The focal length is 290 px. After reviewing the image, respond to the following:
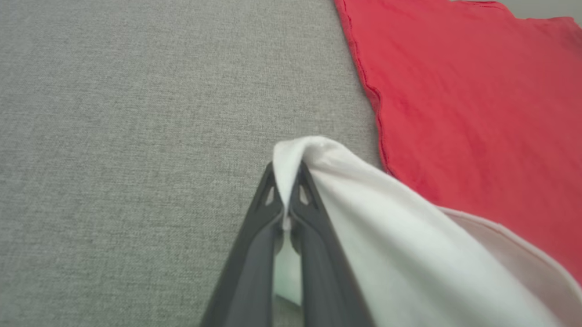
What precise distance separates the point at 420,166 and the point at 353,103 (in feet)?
0.193

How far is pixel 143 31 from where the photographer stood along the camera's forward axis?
7.90 inches

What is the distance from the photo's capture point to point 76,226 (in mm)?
124

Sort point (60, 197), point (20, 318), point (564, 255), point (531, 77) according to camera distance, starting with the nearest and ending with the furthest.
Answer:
point (20, 318) → point (60, 197) → point (564, 255) → point (531, 77)

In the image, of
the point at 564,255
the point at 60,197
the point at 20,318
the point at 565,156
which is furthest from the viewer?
the point at 565,156

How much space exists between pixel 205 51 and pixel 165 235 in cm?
13.4

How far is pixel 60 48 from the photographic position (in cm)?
18.0

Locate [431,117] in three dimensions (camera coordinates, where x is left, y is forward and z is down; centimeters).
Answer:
(-9.3, 19.1, -3.1)

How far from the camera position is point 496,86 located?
230 millimetres

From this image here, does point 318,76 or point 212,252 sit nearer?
point 212,252

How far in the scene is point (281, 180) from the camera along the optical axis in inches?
3.49

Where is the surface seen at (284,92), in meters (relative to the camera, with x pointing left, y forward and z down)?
(0.004, 0.185, -0.048)

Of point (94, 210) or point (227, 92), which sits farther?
point (227, 92)

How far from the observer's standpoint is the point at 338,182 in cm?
10.1

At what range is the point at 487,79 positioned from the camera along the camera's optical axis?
0.233 meters

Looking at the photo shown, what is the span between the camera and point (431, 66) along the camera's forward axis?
226mm

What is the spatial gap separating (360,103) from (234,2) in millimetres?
151

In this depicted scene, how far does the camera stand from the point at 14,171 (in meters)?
0.132

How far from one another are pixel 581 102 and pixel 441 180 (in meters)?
0.191

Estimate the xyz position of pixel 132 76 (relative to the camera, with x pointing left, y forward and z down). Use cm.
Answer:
(10.3, 17.4, -5.6)

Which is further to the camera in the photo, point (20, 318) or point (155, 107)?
point (155, 107)

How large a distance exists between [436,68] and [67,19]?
0.292 metres
